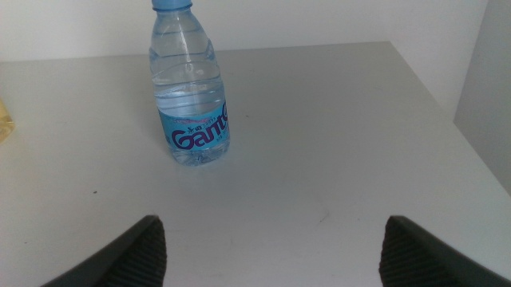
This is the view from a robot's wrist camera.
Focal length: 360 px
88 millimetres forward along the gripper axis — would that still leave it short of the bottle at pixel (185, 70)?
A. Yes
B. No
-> A
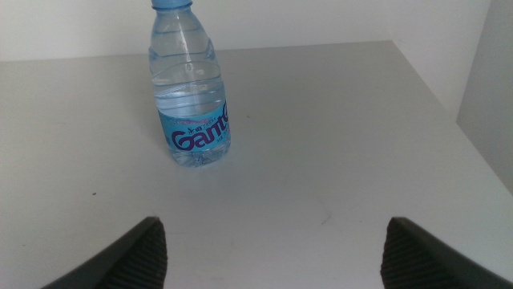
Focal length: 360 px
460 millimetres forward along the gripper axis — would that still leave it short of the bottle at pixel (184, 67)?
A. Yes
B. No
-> B
